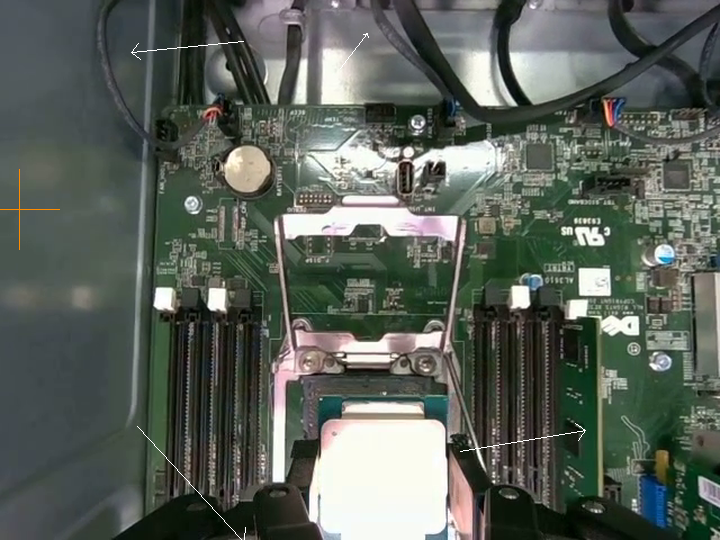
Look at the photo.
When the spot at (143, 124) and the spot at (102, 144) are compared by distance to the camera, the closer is the spot at (102, 144).
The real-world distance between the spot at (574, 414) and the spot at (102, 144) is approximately 19.6 cm.
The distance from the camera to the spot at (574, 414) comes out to 16.4 cm.
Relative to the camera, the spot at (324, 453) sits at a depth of 14.7 cm.
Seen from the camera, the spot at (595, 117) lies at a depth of 18.9 cm.
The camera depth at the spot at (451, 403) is 18.1 cm.
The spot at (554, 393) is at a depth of 17.6 cm.
